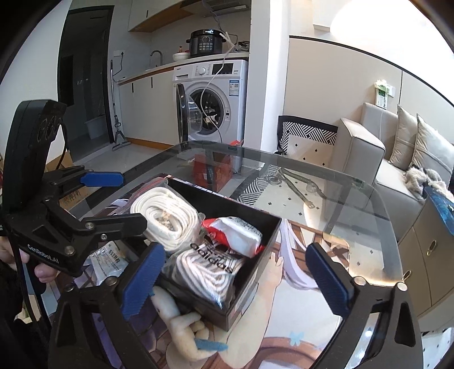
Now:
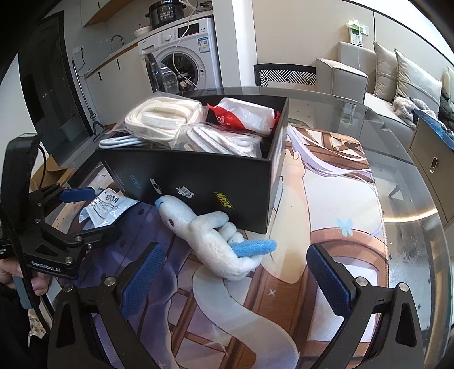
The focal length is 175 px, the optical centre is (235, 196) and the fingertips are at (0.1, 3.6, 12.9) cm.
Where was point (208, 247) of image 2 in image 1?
[179, 341]
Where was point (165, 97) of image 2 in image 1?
[170, 192]
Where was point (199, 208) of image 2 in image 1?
[182, 302]
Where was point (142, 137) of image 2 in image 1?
[143, 233]
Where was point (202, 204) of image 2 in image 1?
[184, 302]
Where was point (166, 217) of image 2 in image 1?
[155, 305]
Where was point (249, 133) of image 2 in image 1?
[232, 257]
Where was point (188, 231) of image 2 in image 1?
[168, 323]
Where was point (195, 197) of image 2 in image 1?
[179, 297]
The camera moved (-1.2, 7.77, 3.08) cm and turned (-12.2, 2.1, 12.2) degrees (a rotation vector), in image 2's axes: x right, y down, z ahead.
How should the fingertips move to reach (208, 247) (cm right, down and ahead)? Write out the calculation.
Same point in image 1: (179, 341)
Lens distortion: too large to triangulate
Depth by eye ≈ 9.9 cm
Right of the camera = (x - centre x) · depth / focal length = (208 - 235) · 9.9 / 175 = -1.5 cm
Down from the camera = (y - centre y) · depth / focal length = (247 - 196) · 9.9 / 175 = 2.9 cm
From the fingertips = (right, down, depth) - fingertips = (-1.5, 2.9, 9.9) - (0.1, 3.6, 12.9) = (-1.6, -0.7, -3.0) cm
Between the fingers? maybe
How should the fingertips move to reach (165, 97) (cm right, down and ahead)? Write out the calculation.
Same point in image 1: (170, 192)
Lens distortion: too large to triangulate
Depth by eye ≈ 14.6 cm
Right of the camera ≈ -7.2 cm
Down from the camera ≈ -10.0 cm
From the fingertips = (right, down, depth) - fingertips = (-7.2, -10.0, 14.6) - (0.1, 3.6, 12.9) = (-7.3, -13.6, 1.7) cm
Between the fingers? no
